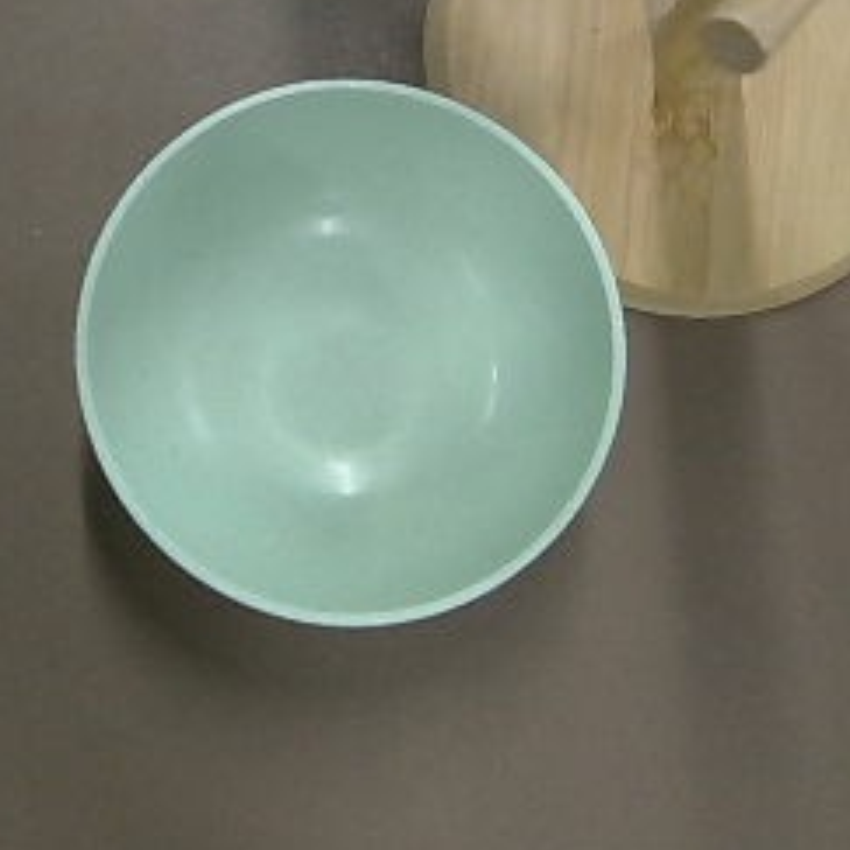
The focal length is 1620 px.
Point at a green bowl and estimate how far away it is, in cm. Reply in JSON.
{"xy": [351, 334], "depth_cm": 44.4}
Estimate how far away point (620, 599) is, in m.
0.439
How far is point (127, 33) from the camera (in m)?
0.473
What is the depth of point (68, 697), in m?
0.435
